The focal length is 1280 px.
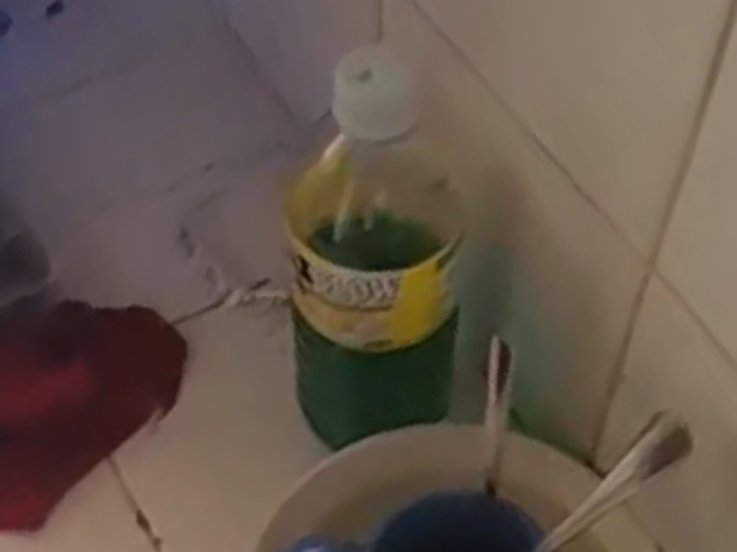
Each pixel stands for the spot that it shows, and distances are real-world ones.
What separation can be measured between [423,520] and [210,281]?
0.809 feet

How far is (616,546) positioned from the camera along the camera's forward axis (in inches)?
22.72

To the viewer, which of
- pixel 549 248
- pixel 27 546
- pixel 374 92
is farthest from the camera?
pixel 27 546

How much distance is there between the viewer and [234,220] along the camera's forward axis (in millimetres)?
734

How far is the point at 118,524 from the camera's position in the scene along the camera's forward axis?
0.644 meters

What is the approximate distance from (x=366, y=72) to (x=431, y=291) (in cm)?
10.5

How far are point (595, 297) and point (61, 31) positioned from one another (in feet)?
1.577

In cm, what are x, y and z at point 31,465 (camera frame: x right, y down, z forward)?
(-16.8, 9.5, 64.5)

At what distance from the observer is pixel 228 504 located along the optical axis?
64.8 cm

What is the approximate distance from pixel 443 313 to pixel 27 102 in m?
0.402

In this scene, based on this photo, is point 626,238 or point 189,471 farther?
point 189,471

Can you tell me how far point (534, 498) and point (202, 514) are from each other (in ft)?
0.562

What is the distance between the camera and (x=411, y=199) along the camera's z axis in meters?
0.550

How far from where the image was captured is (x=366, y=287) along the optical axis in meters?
0.527

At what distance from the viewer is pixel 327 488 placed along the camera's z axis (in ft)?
1.981

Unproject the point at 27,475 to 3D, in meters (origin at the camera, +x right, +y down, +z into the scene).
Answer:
(-0.170, 0.100, 0.645)

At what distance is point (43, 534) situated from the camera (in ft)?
2.110

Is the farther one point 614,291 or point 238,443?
point 238,443

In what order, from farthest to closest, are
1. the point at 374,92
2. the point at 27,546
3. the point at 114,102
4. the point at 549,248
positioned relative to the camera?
the point at 114,102 → the point at 27,546 → the point at 549,248 → the point at 374,92

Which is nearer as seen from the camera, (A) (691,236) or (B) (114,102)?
(A) (691,236)

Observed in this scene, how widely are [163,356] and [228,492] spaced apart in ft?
0.258

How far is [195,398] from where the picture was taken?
2.276ft

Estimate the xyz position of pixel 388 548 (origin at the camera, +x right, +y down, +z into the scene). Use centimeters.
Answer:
(0.9, 11.5, 54.3)
